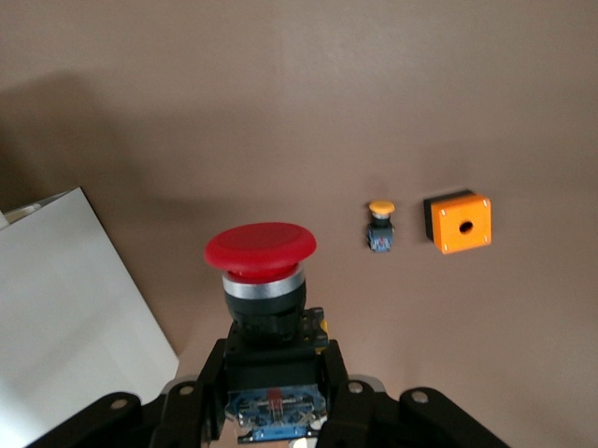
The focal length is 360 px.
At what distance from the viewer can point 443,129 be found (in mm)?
538

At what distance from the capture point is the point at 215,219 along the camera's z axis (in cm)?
56.4

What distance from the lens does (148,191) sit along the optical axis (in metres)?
0.540

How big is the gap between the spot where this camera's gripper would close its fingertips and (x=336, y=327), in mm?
514

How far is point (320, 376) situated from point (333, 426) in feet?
0.141

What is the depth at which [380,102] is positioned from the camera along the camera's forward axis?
1.696 feet

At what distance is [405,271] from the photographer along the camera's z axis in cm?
62.4

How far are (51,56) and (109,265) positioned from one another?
0.953ft

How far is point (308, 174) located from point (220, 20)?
236 mm

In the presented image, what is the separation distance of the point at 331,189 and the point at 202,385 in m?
0.462

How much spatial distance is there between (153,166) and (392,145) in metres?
0.355

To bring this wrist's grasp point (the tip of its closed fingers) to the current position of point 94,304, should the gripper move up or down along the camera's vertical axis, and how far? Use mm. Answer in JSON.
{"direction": "down", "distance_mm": 45}

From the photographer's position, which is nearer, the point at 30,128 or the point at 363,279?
the point at 30,128

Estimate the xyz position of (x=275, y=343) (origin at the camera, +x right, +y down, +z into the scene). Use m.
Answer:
(-0.009, 0.041, 0.126)

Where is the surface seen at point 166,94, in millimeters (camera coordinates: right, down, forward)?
(-184, -179, 492)

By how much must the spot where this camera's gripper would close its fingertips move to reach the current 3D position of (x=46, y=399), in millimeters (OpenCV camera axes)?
(-242, 112, 191)

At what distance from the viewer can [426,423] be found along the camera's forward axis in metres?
0.097

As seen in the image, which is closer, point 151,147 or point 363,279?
point 151,147

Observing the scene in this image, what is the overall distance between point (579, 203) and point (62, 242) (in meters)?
0.783

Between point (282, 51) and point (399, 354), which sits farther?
point (399, 354)

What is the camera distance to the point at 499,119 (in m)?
0.538

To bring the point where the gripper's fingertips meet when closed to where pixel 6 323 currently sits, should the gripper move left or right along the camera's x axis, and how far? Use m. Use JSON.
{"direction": "left", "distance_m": 0.268}

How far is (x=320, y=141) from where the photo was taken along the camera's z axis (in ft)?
1.745

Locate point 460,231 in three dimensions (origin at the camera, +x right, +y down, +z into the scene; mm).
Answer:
(237, 10, 537)

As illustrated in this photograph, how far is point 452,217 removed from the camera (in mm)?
528

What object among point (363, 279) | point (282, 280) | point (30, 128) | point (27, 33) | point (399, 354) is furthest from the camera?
point (399, 354)

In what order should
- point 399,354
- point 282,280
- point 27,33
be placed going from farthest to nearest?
point 399,354 > point 27,33 > point 282,280
